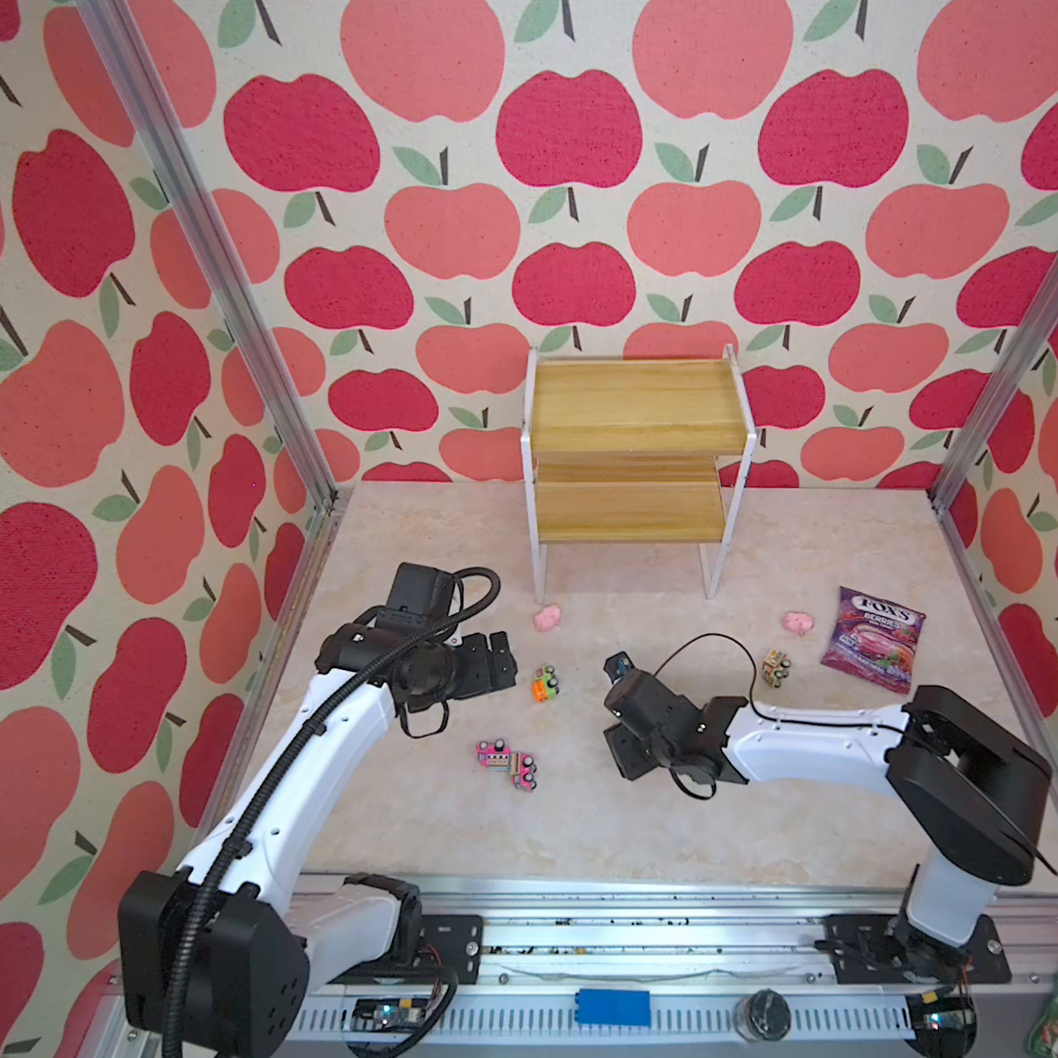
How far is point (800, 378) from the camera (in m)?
1.094
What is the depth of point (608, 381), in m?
0.912
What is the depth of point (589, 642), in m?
1.029
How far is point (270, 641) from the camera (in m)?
1.086
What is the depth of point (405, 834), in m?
0.841
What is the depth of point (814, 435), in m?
1.189
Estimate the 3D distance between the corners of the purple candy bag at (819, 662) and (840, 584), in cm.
15.2
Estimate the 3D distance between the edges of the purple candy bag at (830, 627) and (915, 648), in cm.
12.5
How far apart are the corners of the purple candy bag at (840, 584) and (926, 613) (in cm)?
13.6
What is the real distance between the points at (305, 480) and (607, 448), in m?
0.688
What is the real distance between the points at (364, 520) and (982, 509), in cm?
112.1
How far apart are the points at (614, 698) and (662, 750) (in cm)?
8.1
